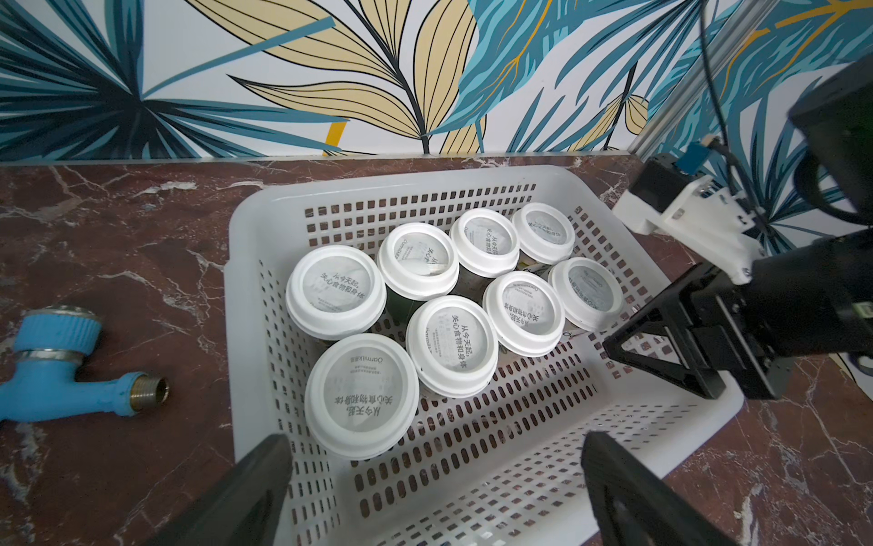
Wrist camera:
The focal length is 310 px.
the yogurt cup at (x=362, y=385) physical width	6.9 centimeters
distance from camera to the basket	24.7 centimeters
